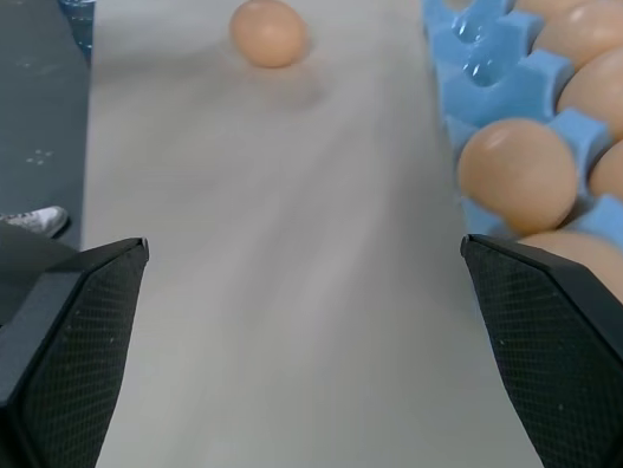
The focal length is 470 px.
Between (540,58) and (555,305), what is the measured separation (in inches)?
7.85

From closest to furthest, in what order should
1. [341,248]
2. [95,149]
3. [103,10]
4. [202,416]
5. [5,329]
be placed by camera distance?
[5,329] < [202,416] < [341,248] < [95,149] < [103,10]

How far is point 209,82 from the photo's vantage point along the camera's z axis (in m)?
0.299

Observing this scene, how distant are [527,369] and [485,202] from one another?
0.389 ft

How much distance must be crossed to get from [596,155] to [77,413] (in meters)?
0.212

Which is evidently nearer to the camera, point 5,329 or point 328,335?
point 5,329

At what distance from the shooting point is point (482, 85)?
0.261 m

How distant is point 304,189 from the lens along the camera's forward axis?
0.231 meters

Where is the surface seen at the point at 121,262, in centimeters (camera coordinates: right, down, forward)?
(-3.5, 0.5, 8.5)

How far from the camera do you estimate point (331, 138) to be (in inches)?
10.02

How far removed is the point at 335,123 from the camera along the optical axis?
0.263m

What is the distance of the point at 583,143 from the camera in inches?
7.75

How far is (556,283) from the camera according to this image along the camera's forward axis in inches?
2.96

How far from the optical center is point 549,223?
7.24 inches

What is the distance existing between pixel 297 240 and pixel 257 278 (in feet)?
0.085

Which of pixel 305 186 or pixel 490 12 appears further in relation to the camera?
pixel 490 12

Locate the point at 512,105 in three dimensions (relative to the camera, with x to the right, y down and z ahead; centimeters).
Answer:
(9.6, -6.2, 22.7)

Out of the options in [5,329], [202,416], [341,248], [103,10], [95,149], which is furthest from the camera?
[103,10]

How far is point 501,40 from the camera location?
0.848 feet

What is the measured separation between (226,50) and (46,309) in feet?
0.972

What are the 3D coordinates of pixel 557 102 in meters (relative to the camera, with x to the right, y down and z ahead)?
(0.117, -0.063, 0.226)

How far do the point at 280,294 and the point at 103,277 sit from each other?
0.394 feet

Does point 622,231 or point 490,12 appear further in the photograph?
point 490,12
